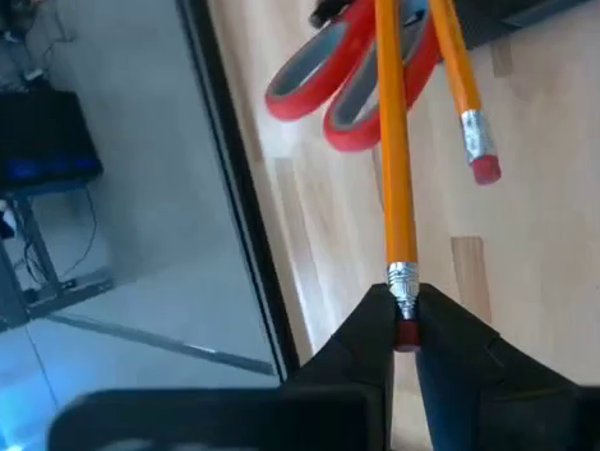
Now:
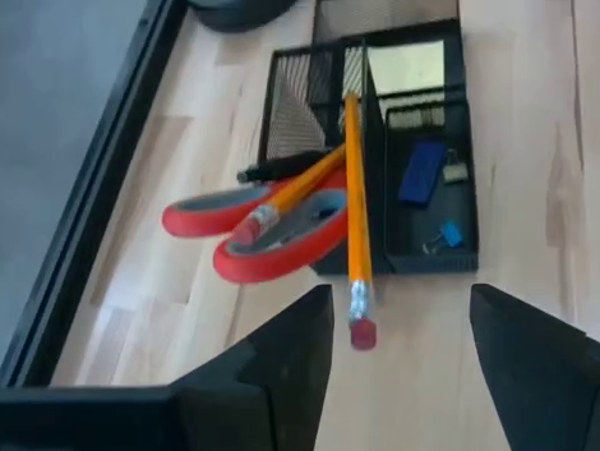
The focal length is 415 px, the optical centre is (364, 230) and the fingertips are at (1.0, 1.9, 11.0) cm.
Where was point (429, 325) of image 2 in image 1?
[571, 73]
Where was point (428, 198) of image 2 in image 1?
out of view
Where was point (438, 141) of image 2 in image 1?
out of view
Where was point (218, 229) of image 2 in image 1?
[318, 100]
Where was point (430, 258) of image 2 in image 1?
out of view
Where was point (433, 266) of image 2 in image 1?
[559, 5]
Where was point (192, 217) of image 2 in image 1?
[289, 100]
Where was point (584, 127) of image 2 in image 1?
out of view
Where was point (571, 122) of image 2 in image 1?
out of view
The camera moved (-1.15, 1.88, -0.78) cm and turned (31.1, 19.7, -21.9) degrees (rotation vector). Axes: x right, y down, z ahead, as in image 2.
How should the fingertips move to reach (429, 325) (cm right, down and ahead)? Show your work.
In image 1: (571, 73)
Lens distortion: small
With the camera's turn undone = (571, 73) rotated by (-31.1, -19.7, 21.9) degrees = (409, 360)
Shift in y = 360 − 325 = 35 px
Pixels from centre = 360 − 230 = 130 px
Depth = (focal length × move down − pixels from centre × move ahead) ÷ shift = (415 × 1.88 − 130 × (-0.78)) ÷ 35 = (780.2 − (-101.4)) ÷ 35 = 881.6 ÷ 35 = 25.2 cm
Right of the camera = (x − centre x) × depth ÷ focal length = (429 − 364) × 25.2 ÷ 415 = 3.9 cm
Down from the camera = (y − centre y) × depth ÷ focal length = (325 − 230) × 25.2 ÷ 415 = 5.8 cm
From the fingertips = (right, down, depth) − fingertips = (3.9, 5.8, 25.2) − (1.0, 1.9, 11.0) = (2.9, 3.9, 14.2) cm
Between the fingers? no
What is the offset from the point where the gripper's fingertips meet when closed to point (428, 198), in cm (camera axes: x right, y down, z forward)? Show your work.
In image 1: out of view, so can't triangulate
Estimated depth ≈ 27.5 cm
Right of the camera = (x − centre x) × depth ÷ focal length = (428 − 364) × 27.5 ÷ 415 = 4.2 cm
Down from the camera = (y − centre y) × depth ÷ focal length = (198 − 230) × 27.5 ÷ 415 = -2.1 cm
From the fingertips = (right, down, depth) − fingertips = (4.2, -2.1, 27.5) − (1.0, 1.9, 11.0) = (3.2, -4.0, 16.5) cm
Between the fingers? no
